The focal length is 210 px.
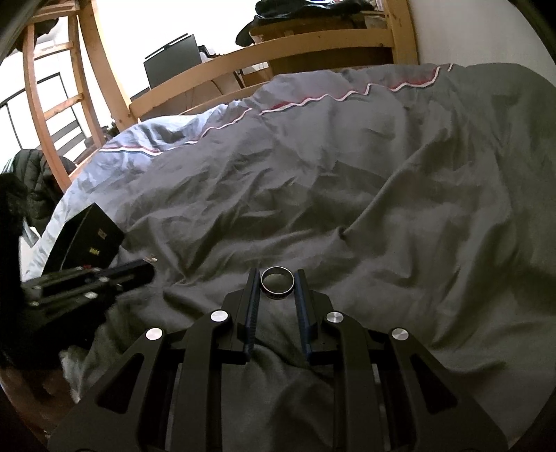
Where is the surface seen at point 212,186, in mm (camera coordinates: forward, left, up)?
(228, 73, 42)

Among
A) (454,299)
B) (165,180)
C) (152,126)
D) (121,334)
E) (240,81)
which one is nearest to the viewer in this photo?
(454,299)

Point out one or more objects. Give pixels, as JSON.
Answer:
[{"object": "smooth silver ring", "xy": [278, 282]}]

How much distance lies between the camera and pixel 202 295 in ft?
0.47

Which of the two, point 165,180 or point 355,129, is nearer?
point 355,129

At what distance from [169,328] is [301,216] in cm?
13.8

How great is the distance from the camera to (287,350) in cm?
10.7

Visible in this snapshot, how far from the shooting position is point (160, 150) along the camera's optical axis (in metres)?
0.43

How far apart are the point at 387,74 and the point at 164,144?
0.53 meters

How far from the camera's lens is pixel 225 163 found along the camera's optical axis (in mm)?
239

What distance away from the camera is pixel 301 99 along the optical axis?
34.1 centimetres

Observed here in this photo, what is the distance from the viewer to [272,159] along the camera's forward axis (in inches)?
9.19

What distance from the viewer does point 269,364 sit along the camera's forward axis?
0.10 meters

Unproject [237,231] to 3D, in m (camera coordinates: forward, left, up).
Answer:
(0.190, 0.037, -0.006)

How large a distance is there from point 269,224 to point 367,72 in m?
0.43

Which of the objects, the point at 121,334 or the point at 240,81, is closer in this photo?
the point at 121,334

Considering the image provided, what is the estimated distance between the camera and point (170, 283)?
17.2 cm

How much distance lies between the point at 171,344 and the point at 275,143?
0.24 metres
